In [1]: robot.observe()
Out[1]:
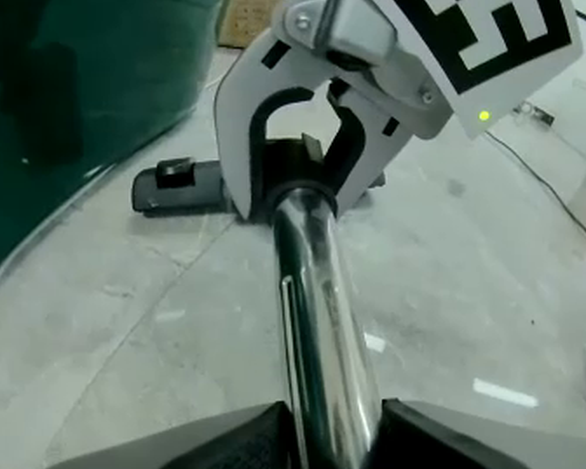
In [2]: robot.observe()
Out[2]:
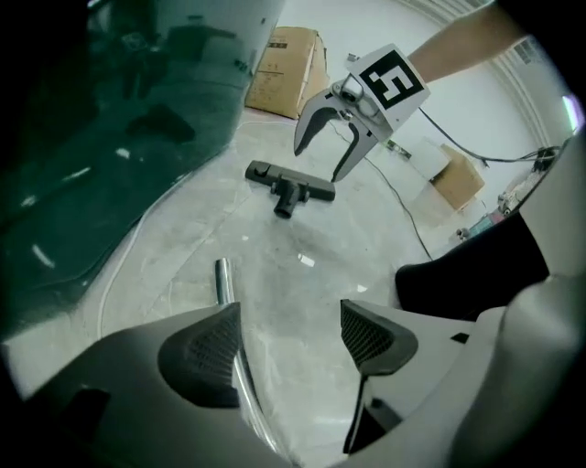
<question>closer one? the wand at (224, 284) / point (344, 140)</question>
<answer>wand at (224, 284)</answer>
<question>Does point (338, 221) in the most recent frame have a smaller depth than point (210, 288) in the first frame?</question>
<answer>no</answer>
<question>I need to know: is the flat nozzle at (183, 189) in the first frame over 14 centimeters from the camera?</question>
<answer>yes</answer>
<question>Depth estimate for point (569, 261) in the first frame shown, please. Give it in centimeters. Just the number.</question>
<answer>27.7</answer>
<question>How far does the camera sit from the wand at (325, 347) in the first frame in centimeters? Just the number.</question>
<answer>9.5</answer>
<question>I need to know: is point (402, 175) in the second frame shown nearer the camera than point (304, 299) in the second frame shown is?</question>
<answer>no</answer>
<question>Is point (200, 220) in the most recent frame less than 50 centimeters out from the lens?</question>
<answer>yes</answer>
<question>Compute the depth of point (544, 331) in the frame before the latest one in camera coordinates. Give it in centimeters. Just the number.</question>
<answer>18.5</answer>
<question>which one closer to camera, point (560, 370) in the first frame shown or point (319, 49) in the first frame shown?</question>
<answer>point (319, 49) in the first frame shown</answer>
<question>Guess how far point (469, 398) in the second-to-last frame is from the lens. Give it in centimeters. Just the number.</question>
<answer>14.2</answer>
